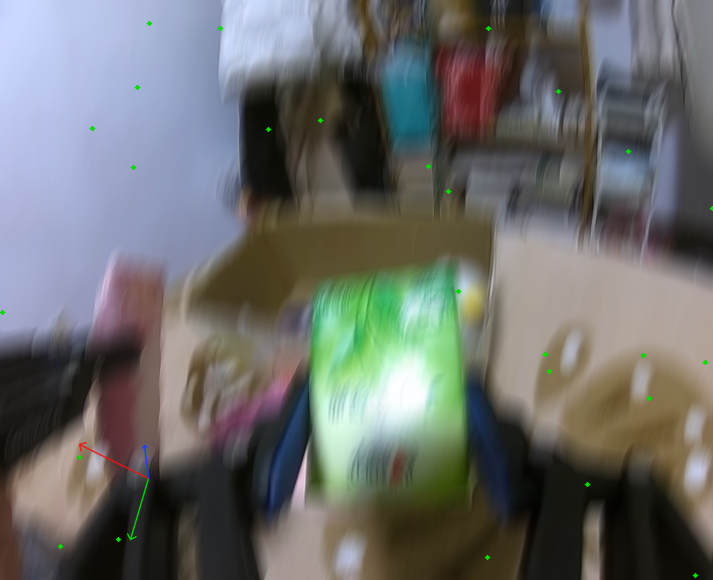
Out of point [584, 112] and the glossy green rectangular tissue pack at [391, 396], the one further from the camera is point [584, 112].
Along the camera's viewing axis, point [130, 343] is 6.5 inches out.
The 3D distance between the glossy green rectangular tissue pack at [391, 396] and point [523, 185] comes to 42.3 inches.
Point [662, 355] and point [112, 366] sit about 16.9 inches from each other.
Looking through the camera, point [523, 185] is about 38.1 inches away.
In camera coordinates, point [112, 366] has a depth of 5.8 inches.
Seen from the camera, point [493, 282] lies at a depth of 8.3 inches.
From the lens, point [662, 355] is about 9.0 inches away.
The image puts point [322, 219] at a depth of 13.4 inches.
